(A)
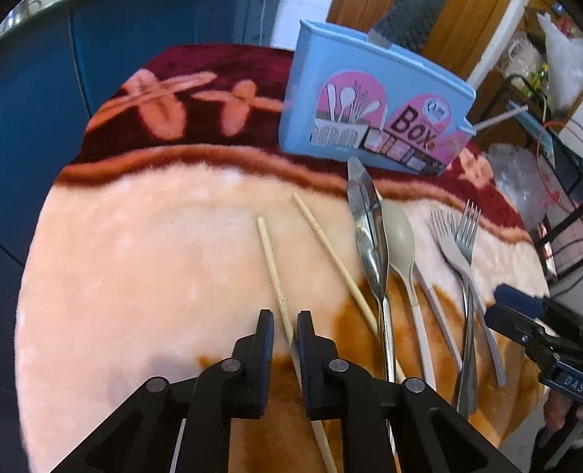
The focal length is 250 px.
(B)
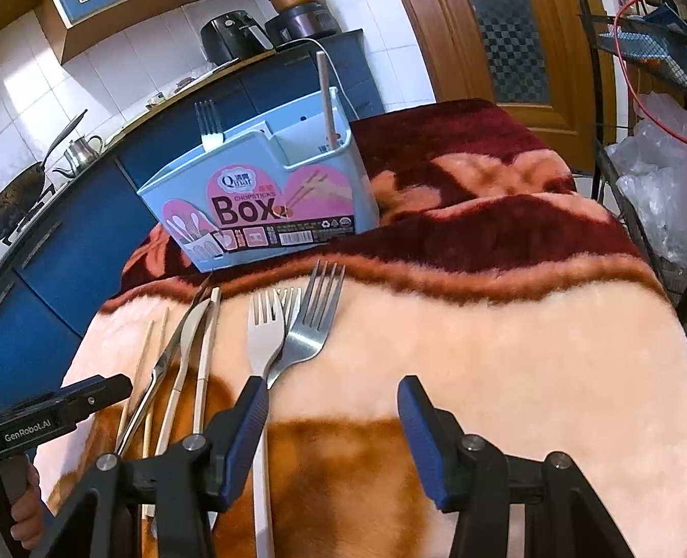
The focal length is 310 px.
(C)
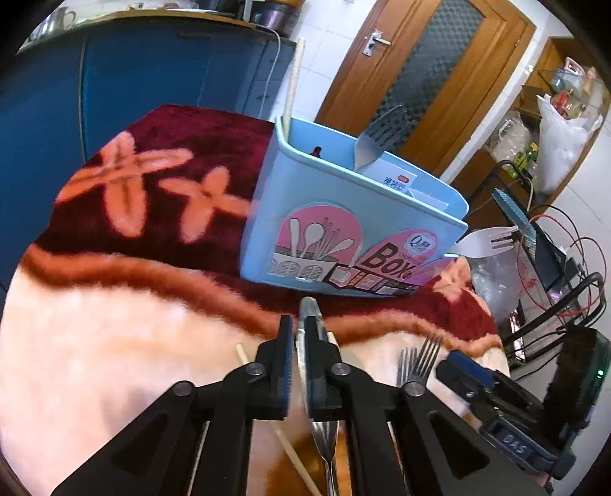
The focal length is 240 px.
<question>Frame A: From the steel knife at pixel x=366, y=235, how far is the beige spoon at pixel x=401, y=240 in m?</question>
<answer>0.024 meters</answer>
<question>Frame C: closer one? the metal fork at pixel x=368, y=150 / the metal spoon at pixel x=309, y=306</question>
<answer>the metal spoon</answer>
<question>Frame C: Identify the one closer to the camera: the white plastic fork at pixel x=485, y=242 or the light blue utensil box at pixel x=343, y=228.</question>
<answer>the light blue utensil box</answer>
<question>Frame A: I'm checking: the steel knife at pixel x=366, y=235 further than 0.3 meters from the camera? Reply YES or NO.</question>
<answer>NO</answer>
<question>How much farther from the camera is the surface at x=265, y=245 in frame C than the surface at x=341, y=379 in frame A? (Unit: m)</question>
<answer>0.081 meters</answer>
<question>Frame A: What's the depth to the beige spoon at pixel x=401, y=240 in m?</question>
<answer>0.152 meters</answer>
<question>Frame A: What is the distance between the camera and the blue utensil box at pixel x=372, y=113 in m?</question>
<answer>0.163 meters</answer>
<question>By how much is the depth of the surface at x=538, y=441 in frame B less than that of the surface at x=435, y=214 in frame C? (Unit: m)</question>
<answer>0.032 meters</answer>
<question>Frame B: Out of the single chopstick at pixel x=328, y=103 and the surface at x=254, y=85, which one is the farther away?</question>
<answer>the surface at x=254, y=85</answer>
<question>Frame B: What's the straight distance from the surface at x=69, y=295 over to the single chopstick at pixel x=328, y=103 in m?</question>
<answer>0.782 meters</answer>
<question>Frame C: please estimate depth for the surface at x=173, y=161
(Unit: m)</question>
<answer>0.217 meters</answer>
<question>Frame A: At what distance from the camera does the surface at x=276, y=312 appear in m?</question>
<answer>0.126 meters</answer>
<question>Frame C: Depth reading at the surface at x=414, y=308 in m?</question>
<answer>0.219 meters</answer>
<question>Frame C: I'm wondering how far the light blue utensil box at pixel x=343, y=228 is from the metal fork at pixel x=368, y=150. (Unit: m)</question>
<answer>0.070 meters</answer>
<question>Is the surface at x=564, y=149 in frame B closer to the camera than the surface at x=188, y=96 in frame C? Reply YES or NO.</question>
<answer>NO</answer>
